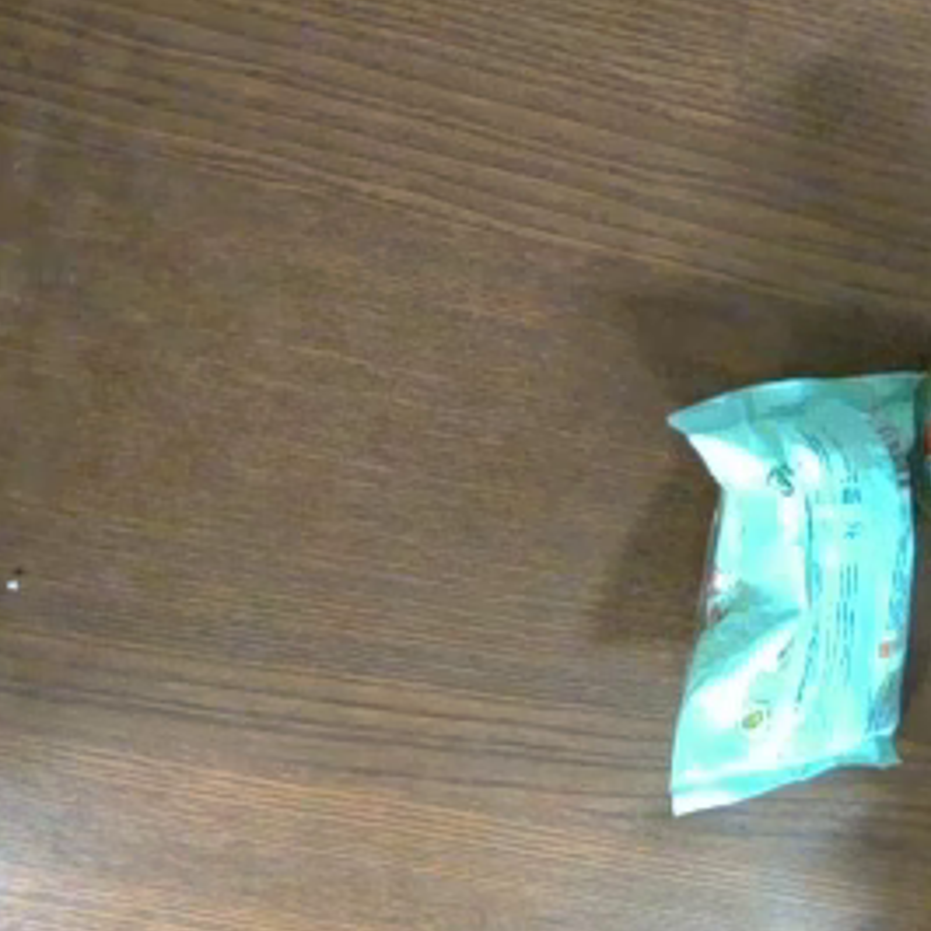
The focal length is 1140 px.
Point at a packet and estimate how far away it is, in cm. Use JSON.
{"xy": [799, 442], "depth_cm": 29.7}
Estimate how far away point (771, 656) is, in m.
0.31
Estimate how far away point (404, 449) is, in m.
0.34
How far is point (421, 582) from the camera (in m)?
0.35
